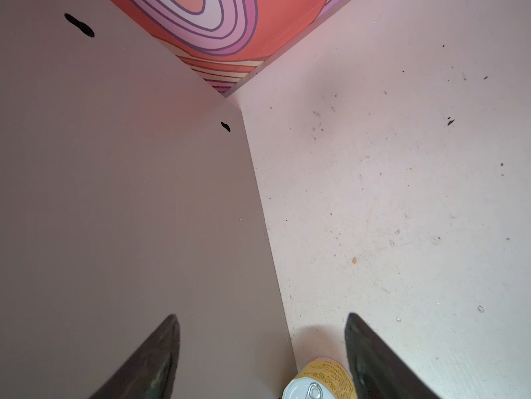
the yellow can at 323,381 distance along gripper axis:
77 mm
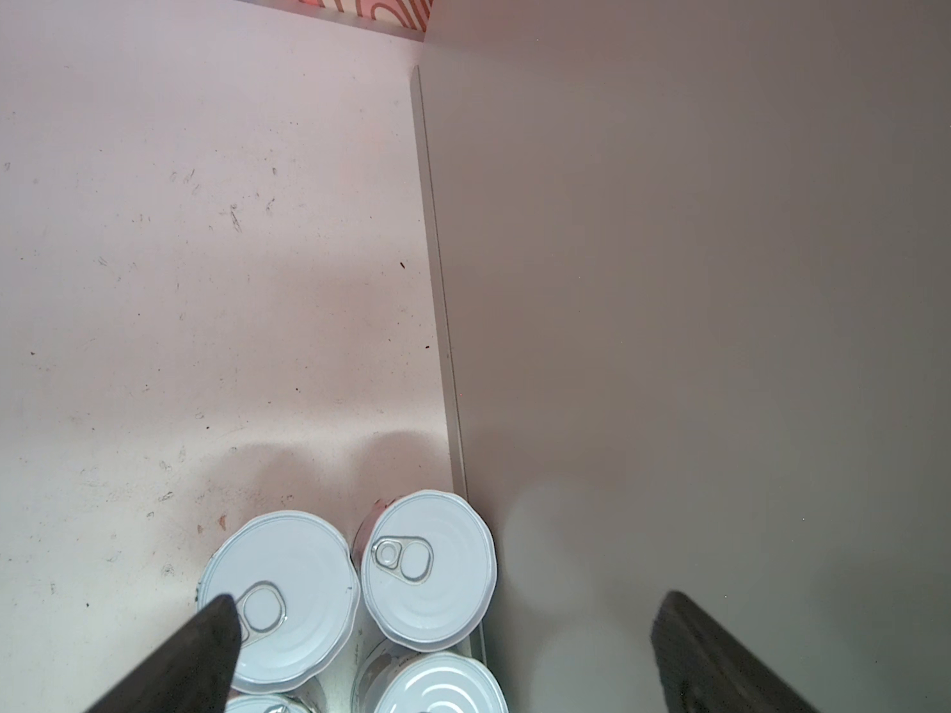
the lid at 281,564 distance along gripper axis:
90 mm
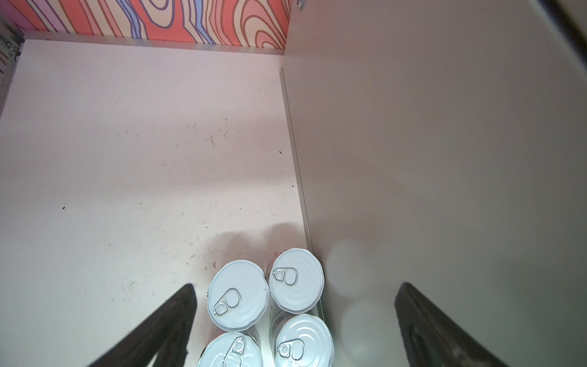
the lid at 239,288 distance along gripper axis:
114 mm
